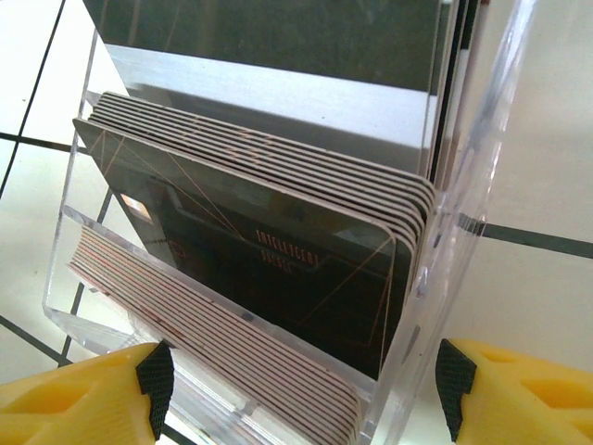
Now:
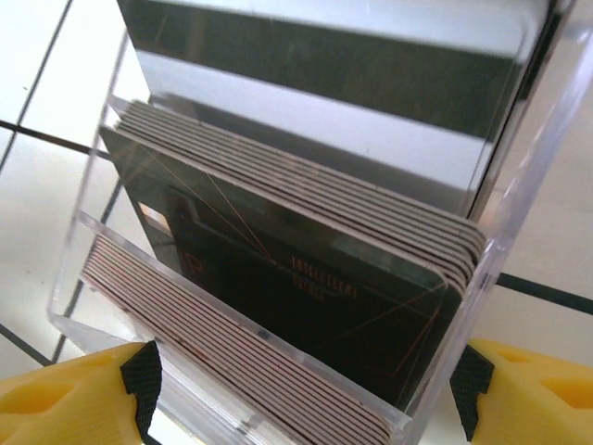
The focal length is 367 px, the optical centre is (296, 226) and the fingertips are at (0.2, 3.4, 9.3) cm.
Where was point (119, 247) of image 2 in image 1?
[101, 236]
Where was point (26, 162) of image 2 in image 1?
[28, 169]
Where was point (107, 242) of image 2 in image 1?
[90, 233]
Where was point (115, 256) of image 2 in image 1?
[98, 246]
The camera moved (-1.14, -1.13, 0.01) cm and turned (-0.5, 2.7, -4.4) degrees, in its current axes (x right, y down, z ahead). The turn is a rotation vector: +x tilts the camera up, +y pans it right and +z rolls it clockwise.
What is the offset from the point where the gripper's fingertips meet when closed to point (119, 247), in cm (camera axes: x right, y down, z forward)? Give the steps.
Same point in image 1: (101, 236)
Lens distortion: small
Corrected for the turn = (101, 236) rotated by (0.5, -2.7, 4.4) degrees = (78, 217)
Parallax in x = 78 - 119 = -41 px
Pixels from centre = 78 - 296 = -218 px
Depth = (focal length · move right - pixels from centre · move ahead) / parallax = (367 · (-1.14) - (-218) · 0.01) / (-41) = (-418.38 - (-2.18)) / (-41) = -416.2 / (-41) = 10.2 cm
Right of the camera = (x - centre x) · depth / focal length = (119 - 296) · 10.2 / 367 = -4.9 cm
Down from the camera = (y - centre y) · depth / focal length = (247 - 226) · 10.2 / 367 = 0.6 cm
From the fingertips = (right, down, depth) - fingertips = (-4.9, 0.6, 10.2) - (0.2, 3.4, 9.3) = (-5.1, -2.8, 0.9) cm
If I closed now, would that point be between the fingertips? no
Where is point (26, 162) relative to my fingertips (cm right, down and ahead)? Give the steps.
Same point in image 1: (28, 169)
Lens distortion: small
Corrected for the turn = (28, 169) rotated by (0.5, -2.7, 4.4) degrees = (6, 142)
Parallax in x = 6 - 26 = -20 px
Pixels from centre = 6 - 296 = -290 px
Depth = (focal length · move right - pixels from centre · move ahead) / parallax = (367 · (-1.14) - (-290) · 0.01) / (-20) = (-418.38 - (-2.9)) / (-20) = -415.48 / (-20) = 20.8 cm
Right of the camera ≈ -15.5 cm
Down from the camera ≈ -3.7 cm
From the fingertips = (right, down, depth) - fingertips = (-15.5, -3.7, 20.8) - (0.2, 3.4, 9.3) = (-15.7, -7.1, 11.5) cm
If I closed now, would that point be between the fingertips? no
